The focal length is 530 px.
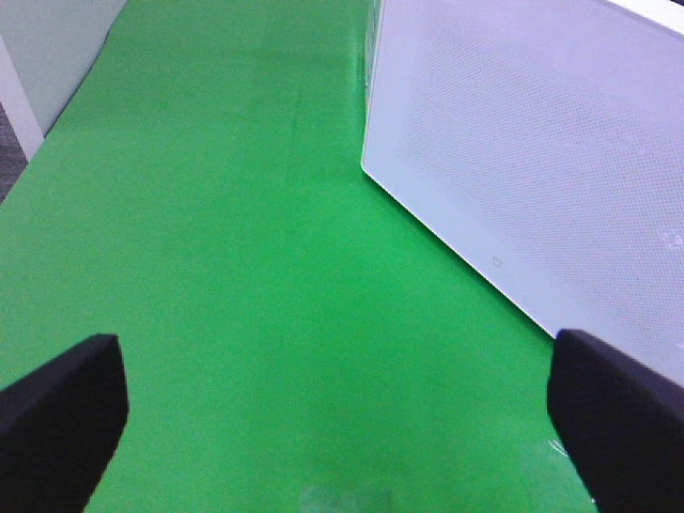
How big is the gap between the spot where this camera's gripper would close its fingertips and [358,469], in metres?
0.266

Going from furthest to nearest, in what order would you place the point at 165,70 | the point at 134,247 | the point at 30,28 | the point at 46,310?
the point at 165,70
the point at 30,28
the point at 134,247
the point at 46,310

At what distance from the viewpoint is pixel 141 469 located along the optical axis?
13.72 inches

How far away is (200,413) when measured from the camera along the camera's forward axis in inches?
14.77

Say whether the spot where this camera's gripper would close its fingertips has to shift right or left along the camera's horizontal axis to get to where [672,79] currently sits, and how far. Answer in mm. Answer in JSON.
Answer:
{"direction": "right", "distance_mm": 174}

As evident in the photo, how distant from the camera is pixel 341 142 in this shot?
1.938 feet

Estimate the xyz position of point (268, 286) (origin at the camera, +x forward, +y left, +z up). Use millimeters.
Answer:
(452, 61, -46)

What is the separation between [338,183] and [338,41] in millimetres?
295

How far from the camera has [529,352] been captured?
42.2 centimetres

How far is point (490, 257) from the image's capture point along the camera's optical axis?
447 mm

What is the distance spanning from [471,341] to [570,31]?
0.776ft

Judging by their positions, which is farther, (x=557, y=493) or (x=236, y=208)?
(x=236, y=208)

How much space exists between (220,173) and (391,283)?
21.7 cm

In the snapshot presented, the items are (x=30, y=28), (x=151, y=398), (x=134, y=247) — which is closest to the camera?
(x=151, y=398)

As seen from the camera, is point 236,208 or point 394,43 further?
point 236,208

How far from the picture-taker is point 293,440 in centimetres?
36.5

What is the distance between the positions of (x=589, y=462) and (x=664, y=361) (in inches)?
11.68

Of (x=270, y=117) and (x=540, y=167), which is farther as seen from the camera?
(x=270, y=117)

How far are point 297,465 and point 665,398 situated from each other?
1.007 feet

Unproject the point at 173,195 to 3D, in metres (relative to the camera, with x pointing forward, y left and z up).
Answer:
(0.523, 0.164, 0.038)

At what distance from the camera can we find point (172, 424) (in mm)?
369

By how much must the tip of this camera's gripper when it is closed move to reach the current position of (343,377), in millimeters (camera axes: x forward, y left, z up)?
(278, -3, -77)

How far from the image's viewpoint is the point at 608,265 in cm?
35.6

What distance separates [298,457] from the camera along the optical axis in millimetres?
358

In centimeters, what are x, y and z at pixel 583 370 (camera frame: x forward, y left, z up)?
(10.7, -4.9, -2.8)

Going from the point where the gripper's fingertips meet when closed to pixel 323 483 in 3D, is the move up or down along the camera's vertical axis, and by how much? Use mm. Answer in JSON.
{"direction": "down", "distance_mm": 132}

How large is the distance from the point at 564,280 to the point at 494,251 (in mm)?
64
